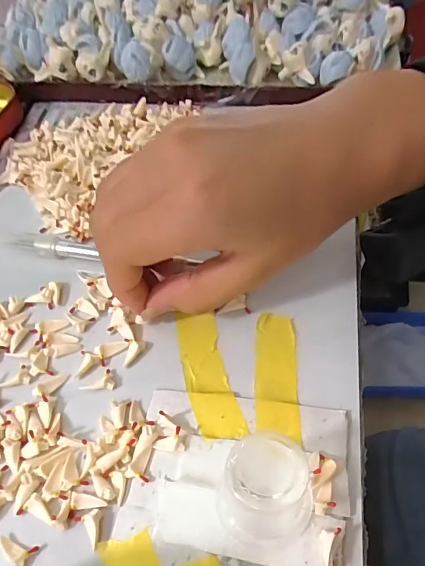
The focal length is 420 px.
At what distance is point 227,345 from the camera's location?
0.683 ft

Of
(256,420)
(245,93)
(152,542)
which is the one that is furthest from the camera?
(245,93)

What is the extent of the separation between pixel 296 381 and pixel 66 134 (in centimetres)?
23.7

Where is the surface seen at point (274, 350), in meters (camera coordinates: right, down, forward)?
(0.031, 0.036, 0.203)

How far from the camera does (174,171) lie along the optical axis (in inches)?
6.68

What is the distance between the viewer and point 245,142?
17.9 cm

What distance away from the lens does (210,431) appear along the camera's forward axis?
0.172 meters

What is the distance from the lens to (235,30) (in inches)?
14.37

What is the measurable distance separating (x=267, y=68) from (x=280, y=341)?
224mm

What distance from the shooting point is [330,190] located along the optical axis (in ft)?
0.619

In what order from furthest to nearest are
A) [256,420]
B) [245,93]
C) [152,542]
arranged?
[245,93] → [256,420] → [152,542]

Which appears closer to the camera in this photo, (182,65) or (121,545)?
(121,545)

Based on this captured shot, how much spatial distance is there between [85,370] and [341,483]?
13.0cm

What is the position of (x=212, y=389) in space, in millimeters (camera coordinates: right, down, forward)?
(0, 52, 191)

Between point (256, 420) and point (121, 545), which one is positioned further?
point (256, 420)

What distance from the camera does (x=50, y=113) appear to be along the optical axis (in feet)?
1.225

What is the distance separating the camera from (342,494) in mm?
146

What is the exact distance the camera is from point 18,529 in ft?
0.503

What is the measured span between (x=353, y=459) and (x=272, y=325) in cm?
8.0

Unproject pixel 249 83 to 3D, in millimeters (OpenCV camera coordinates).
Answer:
(30, -126, 348)

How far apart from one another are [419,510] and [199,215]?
0.934 feet

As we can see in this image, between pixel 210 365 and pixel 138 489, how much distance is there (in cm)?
6.8

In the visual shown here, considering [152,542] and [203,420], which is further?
[203,420]
